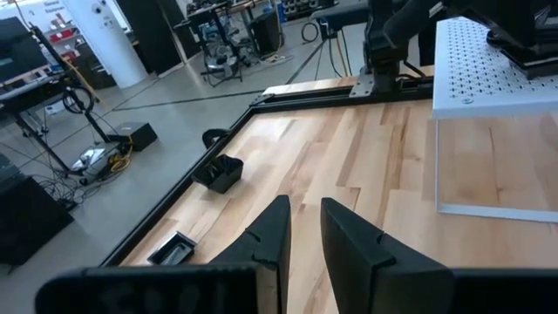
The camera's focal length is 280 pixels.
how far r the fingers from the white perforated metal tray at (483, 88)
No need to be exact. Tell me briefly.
Approximately 28 centimeters.
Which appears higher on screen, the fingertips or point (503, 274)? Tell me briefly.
The fingertips are higher in the picture.
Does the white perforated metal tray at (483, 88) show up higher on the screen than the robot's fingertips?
Yes.
